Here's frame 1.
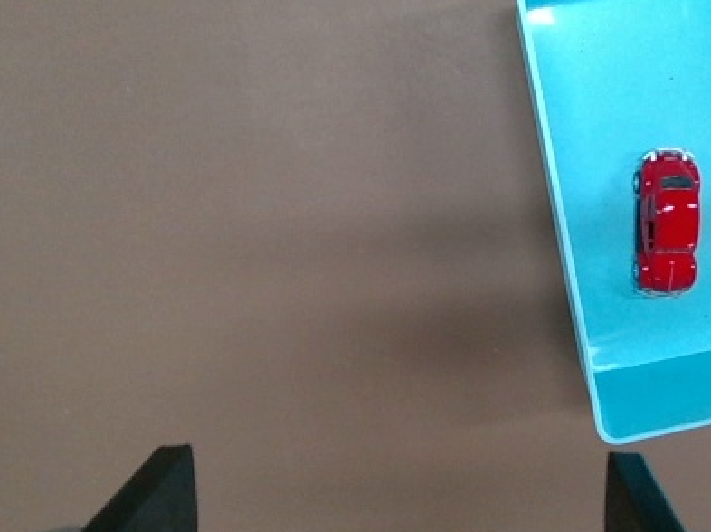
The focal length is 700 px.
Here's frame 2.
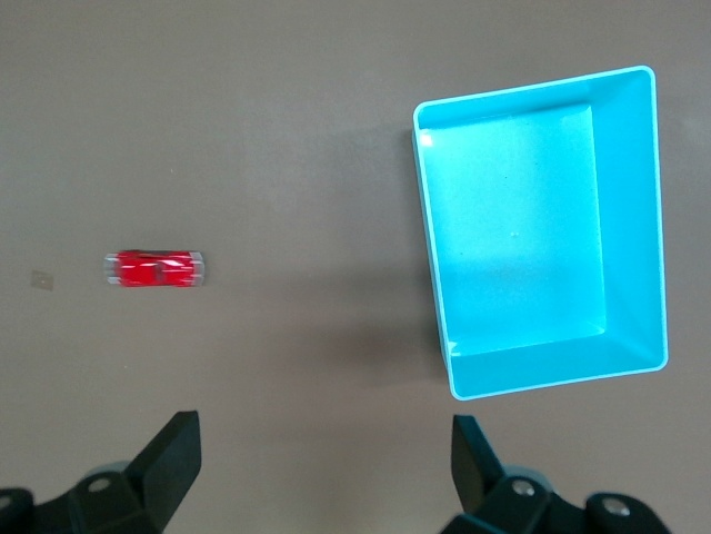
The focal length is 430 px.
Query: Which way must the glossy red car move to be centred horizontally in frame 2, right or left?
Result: right
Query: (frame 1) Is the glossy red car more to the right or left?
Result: right
